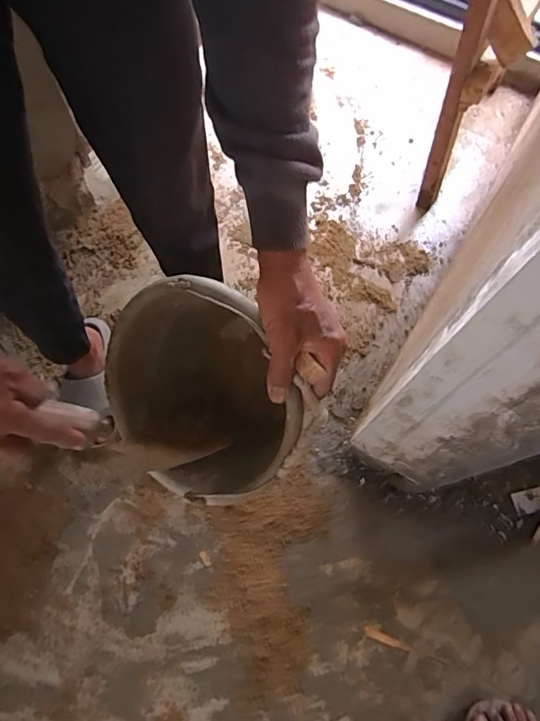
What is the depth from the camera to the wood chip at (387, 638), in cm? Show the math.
Edge pixels: (364, 628), (410, 651)
Actual span across the view ≈ 9.0 cm
Span in the image = √((410 − 364)² + (651 − 628)²) = 51 px
Focal length ≈ 440 px
Distance from the camera = focal length × actual span ÷ span in the image = 440 × 9.0 ÷ 51 = 77.6 cm
